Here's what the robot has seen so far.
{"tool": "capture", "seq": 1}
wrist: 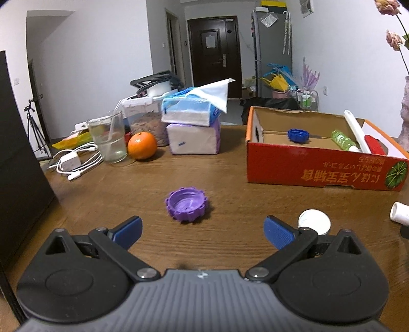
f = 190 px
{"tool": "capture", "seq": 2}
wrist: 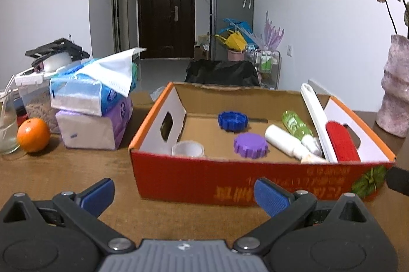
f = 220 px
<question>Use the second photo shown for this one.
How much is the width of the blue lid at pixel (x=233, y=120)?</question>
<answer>I'd put it at 2 in.</answer>
